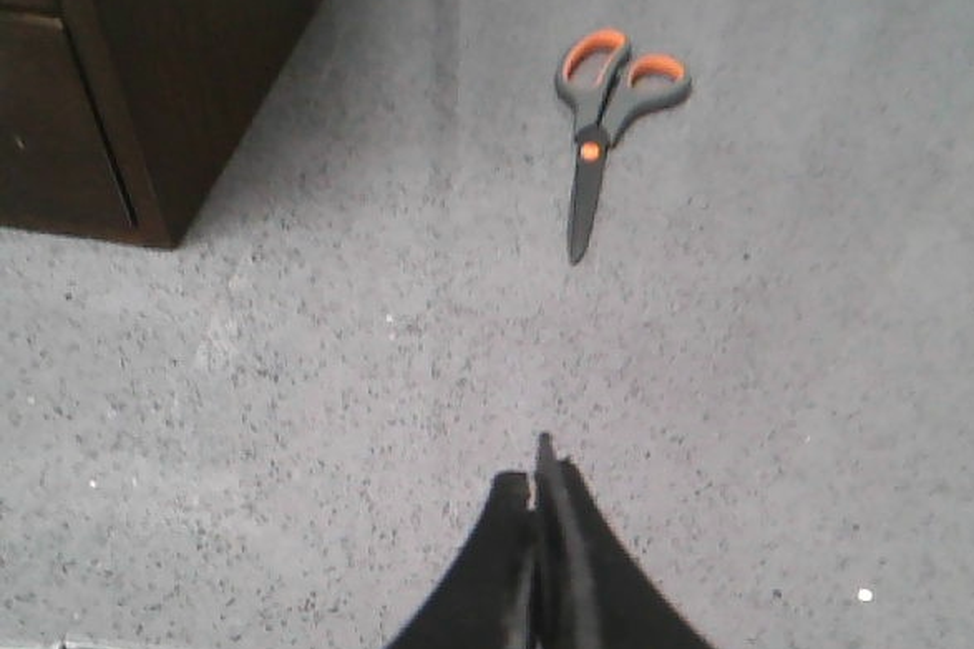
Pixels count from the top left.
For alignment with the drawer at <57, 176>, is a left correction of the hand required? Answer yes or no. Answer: Yes.
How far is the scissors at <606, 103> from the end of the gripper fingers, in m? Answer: 0.392 meters.
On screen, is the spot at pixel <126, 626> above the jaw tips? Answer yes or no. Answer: No.
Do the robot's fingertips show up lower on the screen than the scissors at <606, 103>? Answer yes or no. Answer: Yes.
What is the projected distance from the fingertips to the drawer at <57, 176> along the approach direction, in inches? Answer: 9.2 inches.
